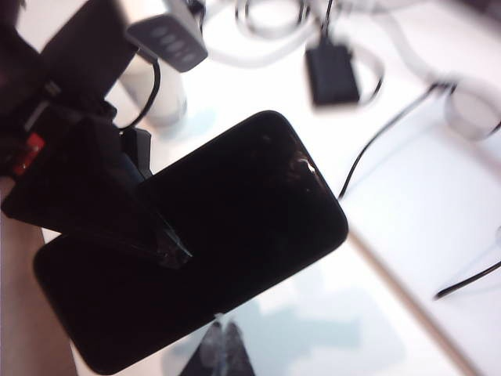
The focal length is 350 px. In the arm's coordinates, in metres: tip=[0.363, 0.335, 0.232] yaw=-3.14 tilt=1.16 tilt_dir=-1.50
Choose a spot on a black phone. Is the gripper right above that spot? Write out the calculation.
Black phone: pixel (247, 201)
Where the gripper would land: below the picture
Gap right in the picture ≈ -0.001 m
Gap up in the picture ≈ 0.062 m
Picture right, in the arm's axes = (cos(yaw), sin(yaw)) = (cos(-3.14), sin(-3.14)) = (-1.000, -0.002)
Picture up, in the arm's axes = (-sin(yaw), cos(yaw)) = (0.002, -1.000)
Move = gap right * picture right + gap up * picture up = -0.001 * (-1.000, -0.002) + 0.062 * (0.002, -1.000) = (0.001, -0.062) m
Goal = tip + move = (0.363, 0.335) + (0.001, -0.062) = (0.364, 0.273) m
Length of the move = sqrt(0.001^2 + (-0.062)^2) = 0.062 m
Lined up (within 0.02 m)? 0.062 >= 0.02, so no
